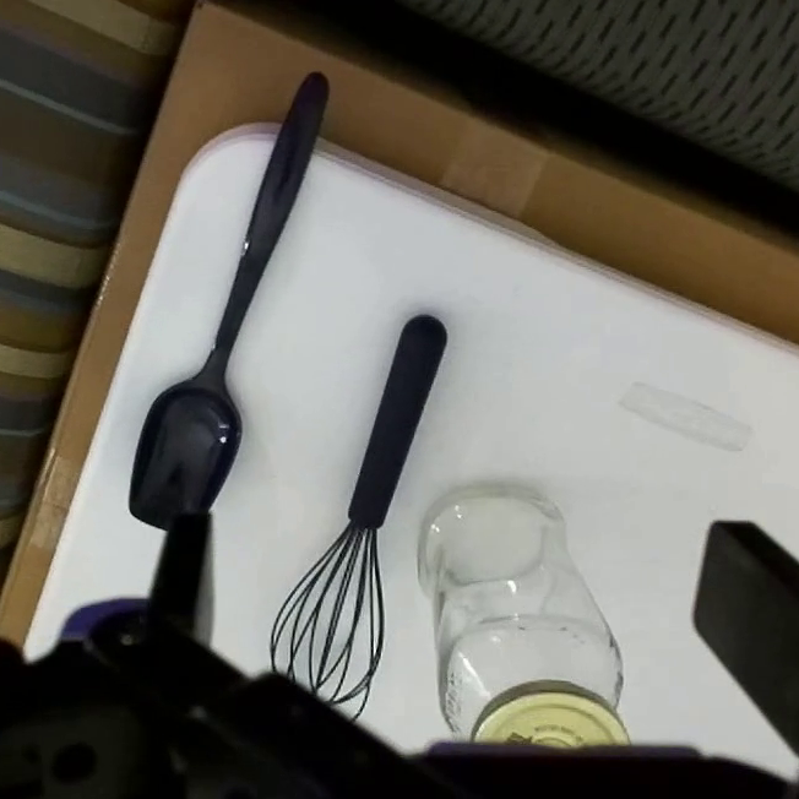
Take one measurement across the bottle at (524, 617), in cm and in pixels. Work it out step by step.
True span ≈ 8.4 cm
Edges: (434, 631), (598, 607)
Span in the image = √((598 − 434)² + (631 − 607)²) = 166 px
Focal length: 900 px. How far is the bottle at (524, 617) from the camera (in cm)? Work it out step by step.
Distance = focal length × true span ÷ span in the image = 900 × 8.4 ÷ 166 = 45.5 cm
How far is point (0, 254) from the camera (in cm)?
54.6
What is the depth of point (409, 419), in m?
0.491
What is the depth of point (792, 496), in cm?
52.9
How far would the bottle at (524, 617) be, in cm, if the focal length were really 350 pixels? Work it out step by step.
Distance = focal length × true span ÷ span in the image = 350 × 8.4 ÷ 166 = 17.7 cm
